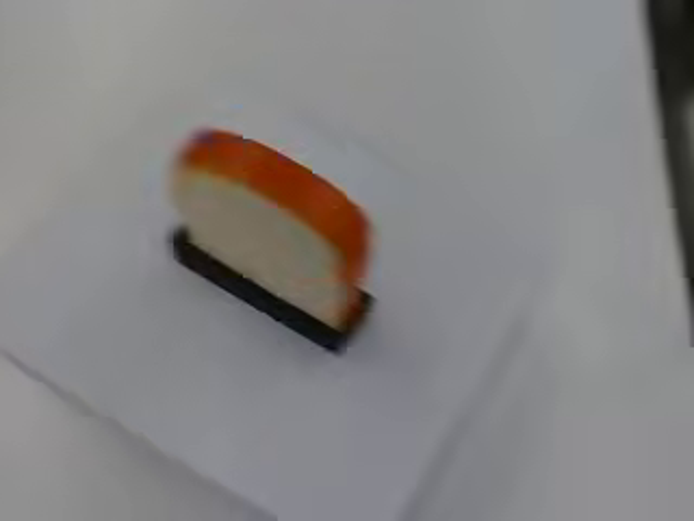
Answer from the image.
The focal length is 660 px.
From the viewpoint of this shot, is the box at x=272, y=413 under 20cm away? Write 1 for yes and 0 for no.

0

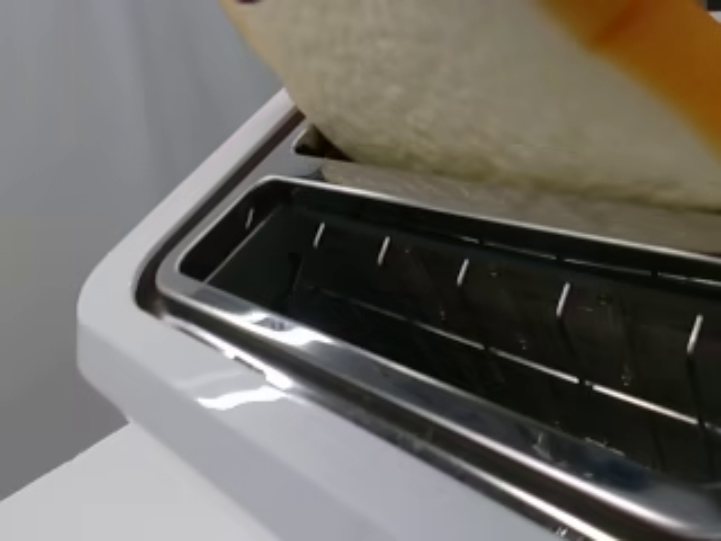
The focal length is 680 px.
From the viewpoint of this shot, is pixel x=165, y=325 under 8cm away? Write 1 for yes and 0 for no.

0

